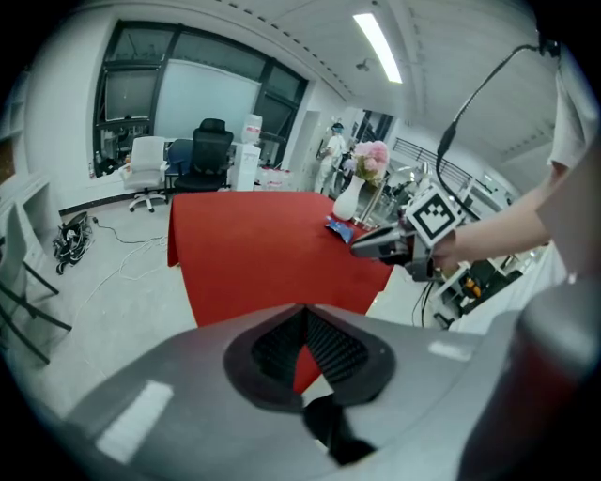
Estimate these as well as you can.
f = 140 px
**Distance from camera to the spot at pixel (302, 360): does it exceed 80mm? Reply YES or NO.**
YES

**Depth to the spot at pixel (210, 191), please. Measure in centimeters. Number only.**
132.3

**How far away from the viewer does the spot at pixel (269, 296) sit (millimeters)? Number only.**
229

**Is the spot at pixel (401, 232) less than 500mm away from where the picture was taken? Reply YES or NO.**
YES

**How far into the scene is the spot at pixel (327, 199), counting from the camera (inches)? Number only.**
33.4

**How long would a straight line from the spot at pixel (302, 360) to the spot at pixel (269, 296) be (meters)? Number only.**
0.114

